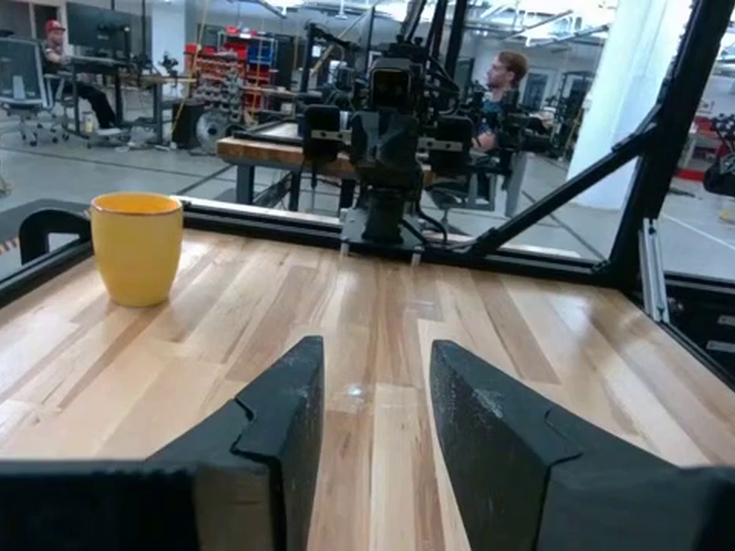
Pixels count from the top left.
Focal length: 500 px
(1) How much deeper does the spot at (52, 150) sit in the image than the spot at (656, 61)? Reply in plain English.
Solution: It's 0.75 metres deeper.
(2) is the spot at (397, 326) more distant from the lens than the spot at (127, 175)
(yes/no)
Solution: No
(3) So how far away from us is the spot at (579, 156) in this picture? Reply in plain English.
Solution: Looks like 4.30 metres.
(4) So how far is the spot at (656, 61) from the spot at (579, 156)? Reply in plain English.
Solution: About 0.85 metres, straight-line.
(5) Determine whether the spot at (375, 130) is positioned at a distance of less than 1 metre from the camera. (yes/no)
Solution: Yes
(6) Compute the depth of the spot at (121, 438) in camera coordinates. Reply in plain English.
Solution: The spot at (121, 438) sits about 0.32 metres away.
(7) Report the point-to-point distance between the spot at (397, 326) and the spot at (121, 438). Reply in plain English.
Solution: Straight line: 0.30 metres.
